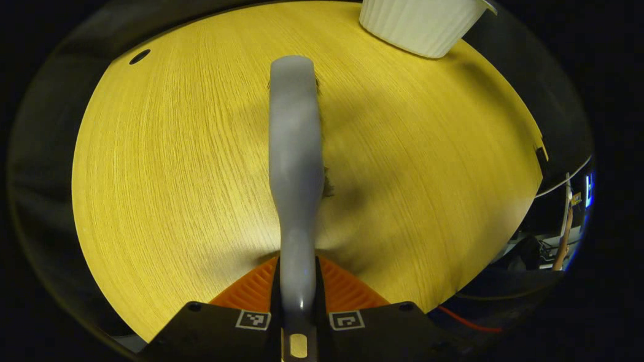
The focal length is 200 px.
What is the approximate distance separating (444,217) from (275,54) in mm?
256

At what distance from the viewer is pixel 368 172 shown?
0.511ft

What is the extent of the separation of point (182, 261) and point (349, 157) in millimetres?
173

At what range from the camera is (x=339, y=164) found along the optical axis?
154mm

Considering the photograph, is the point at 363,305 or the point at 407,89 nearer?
the point at 363,305

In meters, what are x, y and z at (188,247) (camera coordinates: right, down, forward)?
(-0.107, 0.063, 0.124)

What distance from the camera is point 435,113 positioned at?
18.0 cm

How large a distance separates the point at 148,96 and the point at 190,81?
63 mm

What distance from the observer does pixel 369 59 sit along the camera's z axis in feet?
0.606

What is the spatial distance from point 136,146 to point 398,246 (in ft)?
0.897

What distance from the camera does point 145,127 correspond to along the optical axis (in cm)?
13.6

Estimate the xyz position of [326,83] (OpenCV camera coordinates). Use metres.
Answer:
(0.007, -0.107, 0.169)

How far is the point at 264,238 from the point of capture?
135 millimetres

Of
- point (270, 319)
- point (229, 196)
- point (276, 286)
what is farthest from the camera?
point (229, 196)

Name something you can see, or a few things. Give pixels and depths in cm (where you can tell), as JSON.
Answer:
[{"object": "small broom", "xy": [294, 163]}, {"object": "table", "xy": [166, 157], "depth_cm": 13.5}, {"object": "ribbed white garbage bin", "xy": [420, 10]}]

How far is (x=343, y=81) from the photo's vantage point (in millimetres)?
171

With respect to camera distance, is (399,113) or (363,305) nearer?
(363,305)

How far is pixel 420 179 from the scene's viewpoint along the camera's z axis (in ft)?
0.528
